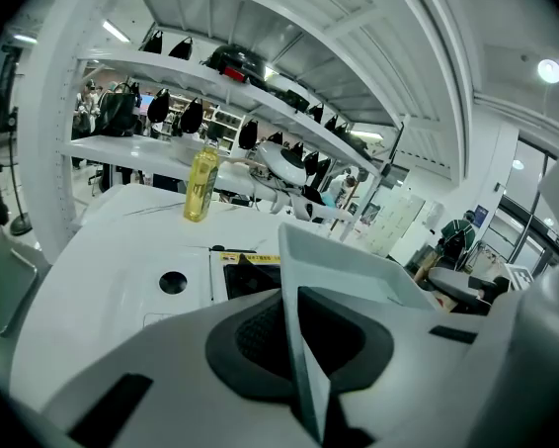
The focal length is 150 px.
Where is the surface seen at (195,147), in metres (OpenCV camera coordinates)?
(-0.442, -0.388, 0.670)

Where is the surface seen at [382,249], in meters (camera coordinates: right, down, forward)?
(2.718, 0.704, 3.422)

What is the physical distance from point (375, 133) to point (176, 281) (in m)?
4.214

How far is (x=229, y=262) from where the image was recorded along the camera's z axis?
0.158 meters

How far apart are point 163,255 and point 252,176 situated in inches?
31.84

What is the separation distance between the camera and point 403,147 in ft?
9.935

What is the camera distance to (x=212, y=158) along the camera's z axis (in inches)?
10.37

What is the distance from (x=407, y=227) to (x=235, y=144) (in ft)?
18.696

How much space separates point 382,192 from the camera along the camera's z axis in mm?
4129

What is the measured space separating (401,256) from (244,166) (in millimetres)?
4090

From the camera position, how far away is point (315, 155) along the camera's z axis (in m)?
1.401

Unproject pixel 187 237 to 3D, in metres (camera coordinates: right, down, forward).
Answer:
(-0.177, 0.027, 0.264)

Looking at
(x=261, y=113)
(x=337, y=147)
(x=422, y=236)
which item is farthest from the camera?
(x=422, y=236)

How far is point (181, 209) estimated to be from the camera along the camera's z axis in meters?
0.329

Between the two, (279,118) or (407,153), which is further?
(407,153)

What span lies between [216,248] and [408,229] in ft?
14.294

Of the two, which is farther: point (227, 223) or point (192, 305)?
point (227, 223)

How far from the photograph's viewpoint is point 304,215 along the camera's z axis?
35.08 inches

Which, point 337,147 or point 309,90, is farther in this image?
point 309,90

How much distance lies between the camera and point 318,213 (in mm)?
951

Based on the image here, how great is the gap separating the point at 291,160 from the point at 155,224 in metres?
0.780

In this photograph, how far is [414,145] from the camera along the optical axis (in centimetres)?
257.0

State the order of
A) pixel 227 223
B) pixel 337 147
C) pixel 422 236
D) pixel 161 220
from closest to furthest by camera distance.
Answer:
pixel 161 220 < pixel 227 223 < pixel 337 147 < pixel 422 236
